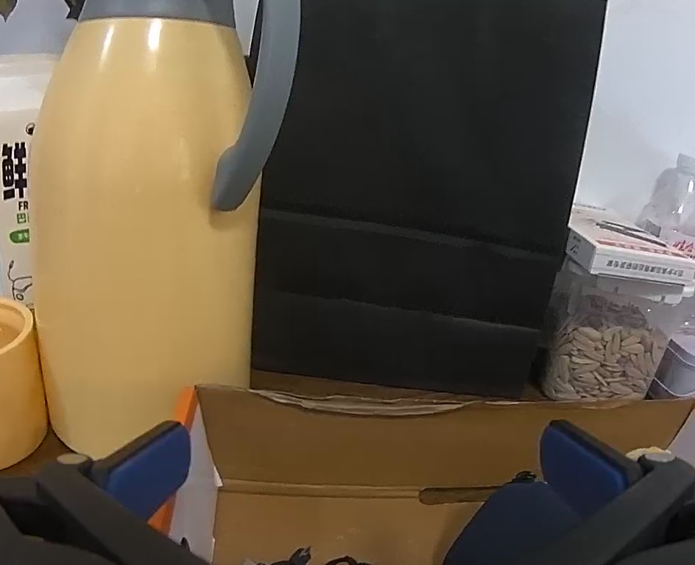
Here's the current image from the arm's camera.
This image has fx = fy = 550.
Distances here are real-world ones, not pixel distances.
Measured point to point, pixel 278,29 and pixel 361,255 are 0.217m apart.
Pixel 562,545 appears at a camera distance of 0.067m.
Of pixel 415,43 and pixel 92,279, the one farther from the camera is pixel 415,43.
